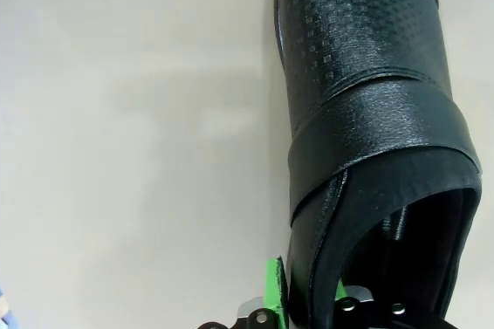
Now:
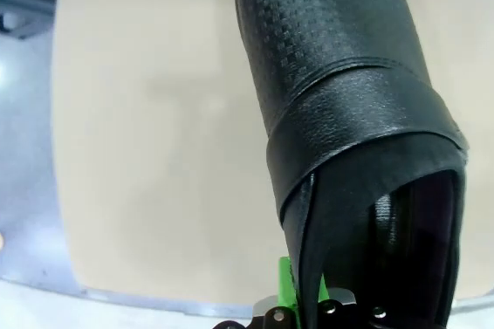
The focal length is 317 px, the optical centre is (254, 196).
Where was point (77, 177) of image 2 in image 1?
[34, 320]
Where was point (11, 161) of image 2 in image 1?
hidden
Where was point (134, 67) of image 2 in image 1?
[53, 182]
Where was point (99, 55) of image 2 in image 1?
[5, 170]
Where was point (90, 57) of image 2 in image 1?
out of view
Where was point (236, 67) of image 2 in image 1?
[202, 158]
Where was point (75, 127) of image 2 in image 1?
[10, 266]
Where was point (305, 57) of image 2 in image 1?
moved
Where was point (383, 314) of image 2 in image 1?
on the gripper
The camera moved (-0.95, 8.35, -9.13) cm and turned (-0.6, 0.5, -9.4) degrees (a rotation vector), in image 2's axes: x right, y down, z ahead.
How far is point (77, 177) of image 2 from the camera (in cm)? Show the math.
In image 1: (34, 320)
Lens distortion: too large to triangulate
Depth by eye ≈ 28.1 cm
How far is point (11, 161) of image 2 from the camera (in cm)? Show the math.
In image 1: hidden, so can't triangulate
Depth by eye ≈ 115.6 cm
